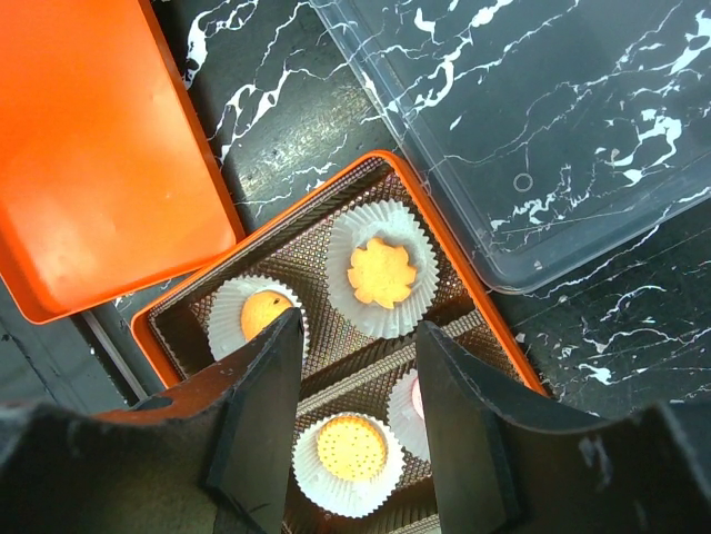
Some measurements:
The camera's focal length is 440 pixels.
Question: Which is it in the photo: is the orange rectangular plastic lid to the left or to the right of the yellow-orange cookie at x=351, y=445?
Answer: left

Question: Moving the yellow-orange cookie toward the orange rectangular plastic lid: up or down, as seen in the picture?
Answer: up

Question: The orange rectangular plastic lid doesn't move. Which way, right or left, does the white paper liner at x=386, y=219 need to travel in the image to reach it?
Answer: left

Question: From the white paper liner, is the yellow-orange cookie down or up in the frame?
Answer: down

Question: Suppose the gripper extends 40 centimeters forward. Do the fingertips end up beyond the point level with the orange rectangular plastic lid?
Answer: yes

